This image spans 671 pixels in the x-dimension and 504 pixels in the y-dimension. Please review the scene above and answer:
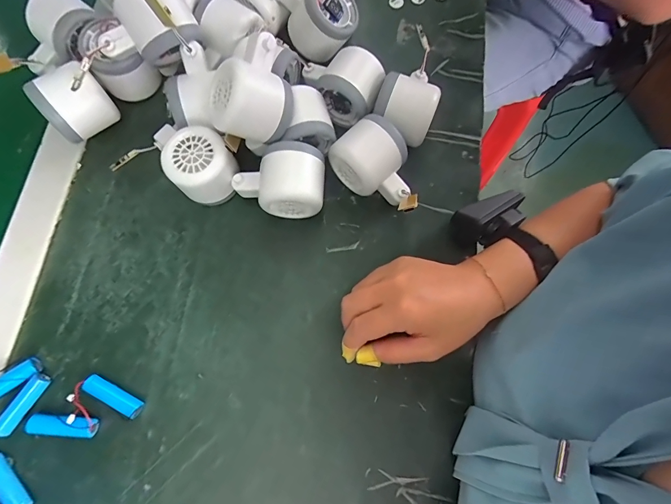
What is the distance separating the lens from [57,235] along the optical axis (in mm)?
338

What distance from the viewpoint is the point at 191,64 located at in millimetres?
324

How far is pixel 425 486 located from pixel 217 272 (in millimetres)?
261

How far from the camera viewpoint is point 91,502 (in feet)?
0.94

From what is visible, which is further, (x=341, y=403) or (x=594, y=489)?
(x=341, y=403)

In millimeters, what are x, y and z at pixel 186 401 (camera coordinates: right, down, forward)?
(-130, 130, 308)

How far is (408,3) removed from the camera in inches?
16.79

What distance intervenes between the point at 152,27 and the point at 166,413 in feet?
1.08

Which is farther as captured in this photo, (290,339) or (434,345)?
(290,339)

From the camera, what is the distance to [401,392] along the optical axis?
31.7 cm

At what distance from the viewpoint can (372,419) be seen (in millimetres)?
312

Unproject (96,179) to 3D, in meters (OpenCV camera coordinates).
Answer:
(-0.239, -0.072, 0.355)

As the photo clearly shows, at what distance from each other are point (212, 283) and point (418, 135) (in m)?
0.24

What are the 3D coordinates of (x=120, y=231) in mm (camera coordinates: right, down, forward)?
(-208, -20, 343)

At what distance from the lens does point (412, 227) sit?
35.9cm

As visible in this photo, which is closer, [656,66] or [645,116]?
[656,66]

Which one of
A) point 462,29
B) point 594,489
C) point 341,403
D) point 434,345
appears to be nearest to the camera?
point 594,489

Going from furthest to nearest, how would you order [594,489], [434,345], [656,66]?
[656,66], [434,345], [594,489]

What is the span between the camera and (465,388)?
1.039ft

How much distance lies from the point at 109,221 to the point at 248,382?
20.6 centimetres

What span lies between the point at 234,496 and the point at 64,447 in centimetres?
14.6

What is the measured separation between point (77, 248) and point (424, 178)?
34.5cm

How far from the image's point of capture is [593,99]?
2.912 feet
